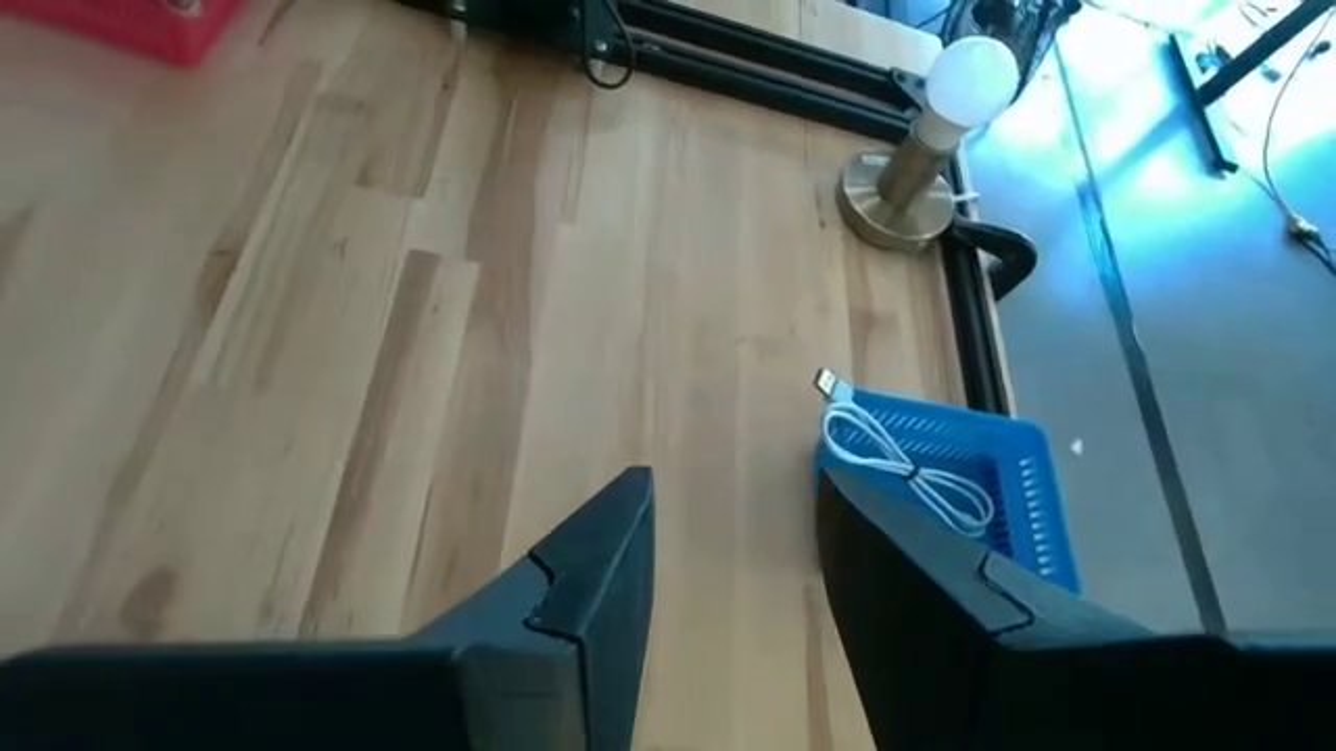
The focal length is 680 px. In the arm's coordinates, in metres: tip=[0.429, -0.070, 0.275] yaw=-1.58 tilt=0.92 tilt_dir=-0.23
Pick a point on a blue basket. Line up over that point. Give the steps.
Blue basket: pixel (986, 447)
Where the gripper would land: (547, 683)
Offset right in the image ≈ 0.275 m
Offset up in the image ≈ 0.154 m
Image right, in the arm's axes = (cos(yaw), sin(yaw)) = (cos(-1.58), sin(-1.58)) = (-0.009, -1.000)
Image up, in the arm's axes = (-sin(yaw), cos(yaw)) = (1.000, -0.009)
Move = offset right × image right + offset up × image up = 0.275 × (-0.009, -1.000) + 0.154 × (1.000, -0.009) = (0.152, -0.276) m
Goal = tip + move = (0.429, -0.070) + (0.152, -0.276) = (0.581, -0.346) m
Distance to move = √(0.152² + (-0.276)²) = 0.315 m
Lined up to begin with (within 0.02 m)? 0.315 ≥ 0.02, so no
